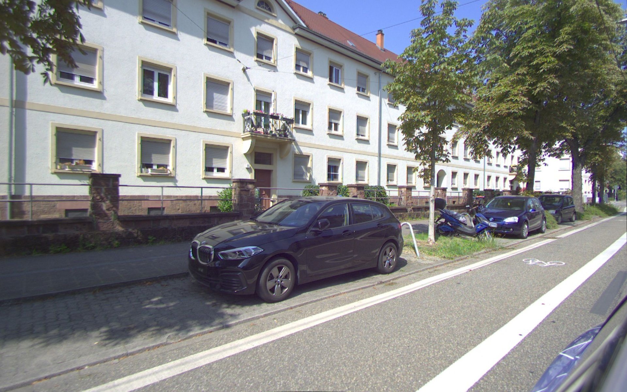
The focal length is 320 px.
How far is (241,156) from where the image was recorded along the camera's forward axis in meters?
16.3

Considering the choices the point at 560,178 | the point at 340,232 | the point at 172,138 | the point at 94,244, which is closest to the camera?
the point at 340,232

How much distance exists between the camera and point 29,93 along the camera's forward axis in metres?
11.0

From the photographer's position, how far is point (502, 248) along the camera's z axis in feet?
30.5

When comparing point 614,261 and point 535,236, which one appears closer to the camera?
point 614,261

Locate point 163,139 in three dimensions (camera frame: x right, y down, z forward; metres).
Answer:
(-6.28, -2.18, 13.98)

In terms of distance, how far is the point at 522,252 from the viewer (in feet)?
28.1

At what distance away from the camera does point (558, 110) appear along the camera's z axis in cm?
1600

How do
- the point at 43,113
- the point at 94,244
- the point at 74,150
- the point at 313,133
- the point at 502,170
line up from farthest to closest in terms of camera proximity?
the point at 502,170, the point at 313,133, the point at 74,150, the point at 43,113, the point at 94,244

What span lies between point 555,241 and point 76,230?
1355 cm

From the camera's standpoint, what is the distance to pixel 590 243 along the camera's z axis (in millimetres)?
10116

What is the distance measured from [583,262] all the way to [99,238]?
10695mm

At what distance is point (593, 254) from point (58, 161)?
16666 millimetres

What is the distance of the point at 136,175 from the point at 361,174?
46.9ft

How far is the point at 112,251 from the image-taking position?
22.3ft

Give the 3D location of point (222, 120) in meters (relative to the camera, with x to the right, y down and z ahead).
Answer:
(-4.19, -3.30, 15.58)

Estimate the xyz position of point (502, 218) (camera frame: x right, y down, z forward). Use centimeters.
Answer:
(690, 90, 1156)

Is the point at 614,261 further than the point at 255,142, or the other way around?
the point at 255,142

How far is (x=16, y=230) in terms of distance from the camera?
6.34 metres

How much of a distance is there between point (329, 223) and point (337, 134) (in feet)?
53.3

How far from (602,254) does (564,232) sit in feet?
20.3

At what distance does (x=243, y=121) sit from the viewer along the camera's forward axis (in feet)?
53.7

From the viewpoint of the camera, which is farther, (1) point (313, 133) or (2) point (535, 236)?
(1) point (313, 133)
